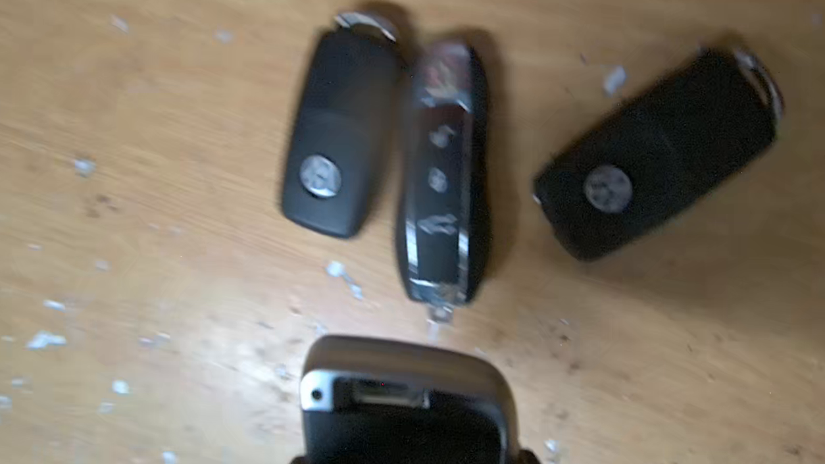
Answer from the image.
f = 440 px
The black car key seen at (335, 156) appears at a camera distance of 5.7 in.
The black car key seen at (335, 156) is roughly 1.2 in across.
